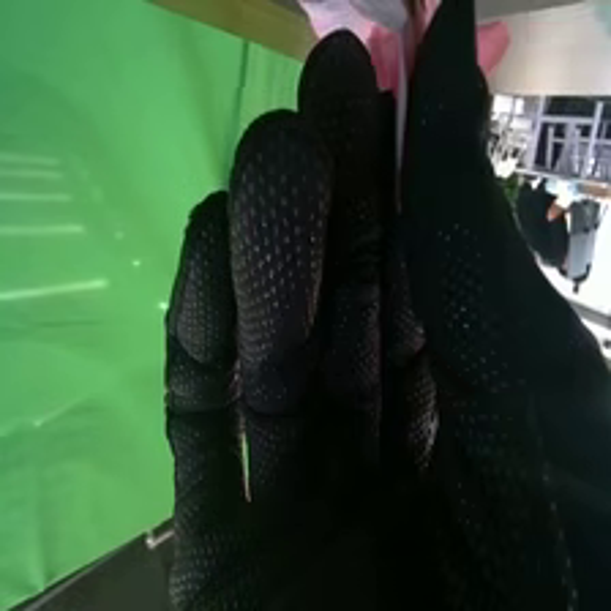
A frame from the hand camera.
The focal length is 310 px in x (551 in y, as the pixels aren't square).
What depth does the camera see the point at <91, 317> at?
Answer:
948 mm
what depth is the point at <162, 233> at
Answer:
1042 mm
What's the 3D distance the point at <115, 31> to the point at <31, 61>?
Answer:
195 mm
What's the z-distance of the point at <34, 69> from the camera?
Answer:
744 mm
